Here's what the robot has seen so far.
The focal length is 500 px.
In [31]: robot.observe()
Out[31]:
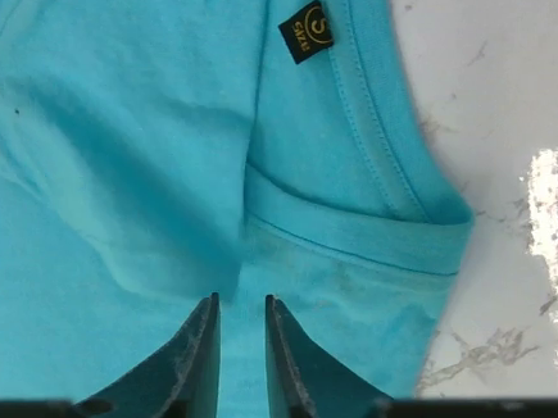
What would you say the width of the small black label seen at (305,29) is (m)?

0.016

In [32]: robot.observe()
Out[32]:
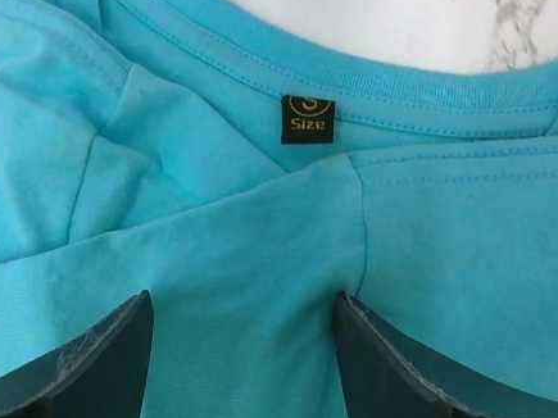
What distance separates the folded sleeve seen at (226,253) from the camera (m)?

0.152

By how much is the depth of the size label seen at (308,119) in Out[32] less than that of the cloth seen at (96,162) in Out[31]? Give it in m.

0.062

